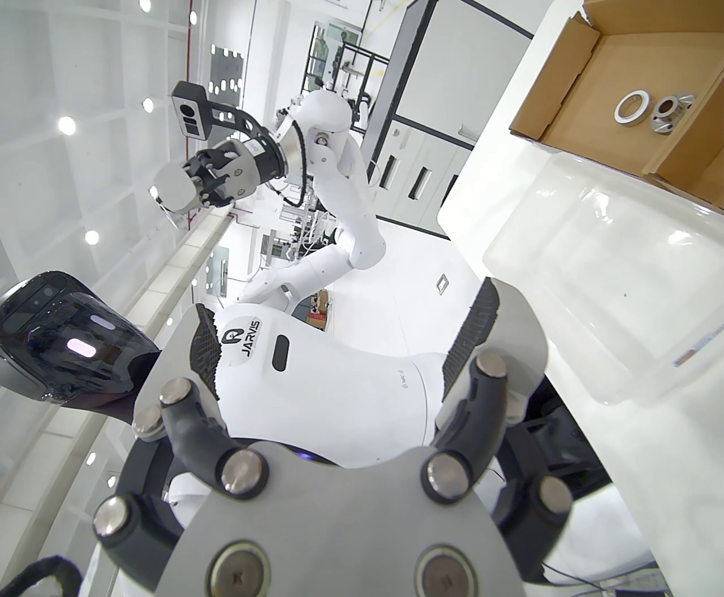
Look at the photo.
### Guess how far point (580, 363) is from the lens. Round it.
37 cm

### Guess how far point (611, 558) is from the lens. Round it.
49 cm

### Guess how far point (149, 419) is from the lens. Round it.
8 cm

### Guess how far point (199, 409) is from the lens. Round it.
8 cm

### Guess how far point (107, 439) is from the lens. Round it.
347 cm

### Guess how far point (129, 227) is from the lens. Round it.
428 cm

